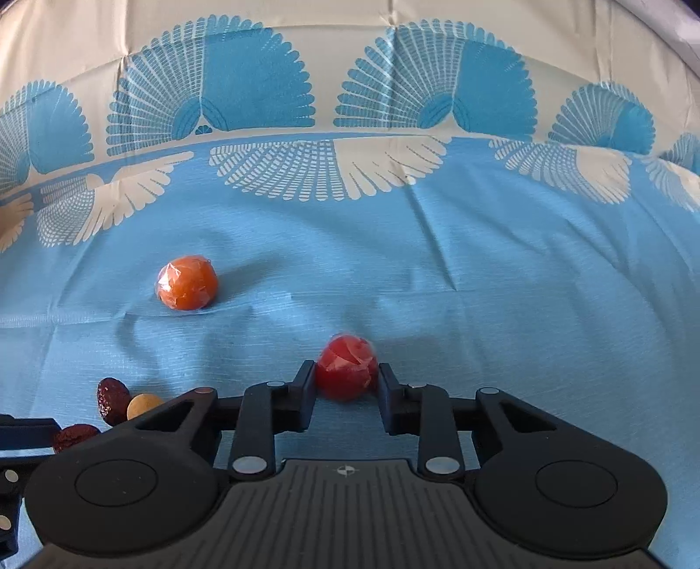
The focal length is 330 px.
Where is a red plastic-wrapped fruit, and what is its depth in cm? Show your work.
Location: (346, 368)
Endpoints: (341, 401), (353, 335)
Apparent size = sqrt((353 - 341)^2 + (401 - 335)^2) = 67 px
Physical size: about 2.8 cm
Depth = focal length * physical size / apparent size = 330 * 2.8 / 67 = 13.8 cm
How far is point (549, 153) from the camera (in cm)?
33.0
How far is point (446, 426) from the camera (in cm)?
7.3
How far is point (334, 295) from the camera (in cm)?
19.9
